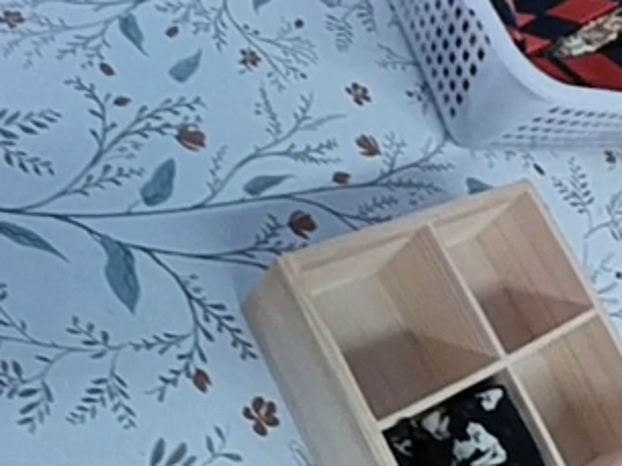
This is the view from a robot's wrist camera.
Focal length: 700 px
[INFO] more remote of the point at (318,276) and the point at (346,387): The point at (318,276)
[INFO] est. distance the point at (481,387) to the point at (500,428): 0.024 m
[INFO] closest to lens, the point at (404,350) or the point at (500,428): The point at (500,428)
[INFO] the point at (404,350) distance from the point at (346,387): 0.085 m
